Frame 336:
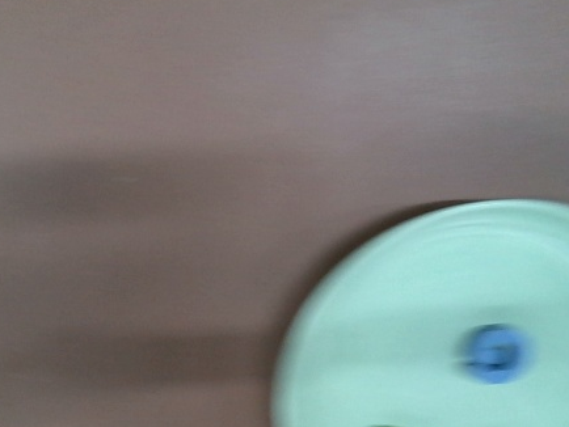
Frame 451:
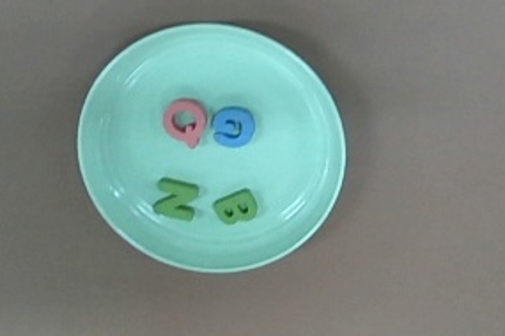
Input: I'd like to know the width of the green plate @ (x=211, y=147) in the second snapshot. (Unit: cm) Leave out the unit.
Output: 19.8
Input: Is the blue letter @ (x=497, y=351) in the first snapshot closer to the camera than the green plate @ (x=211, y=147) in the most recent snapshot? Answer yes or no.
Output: Yes.
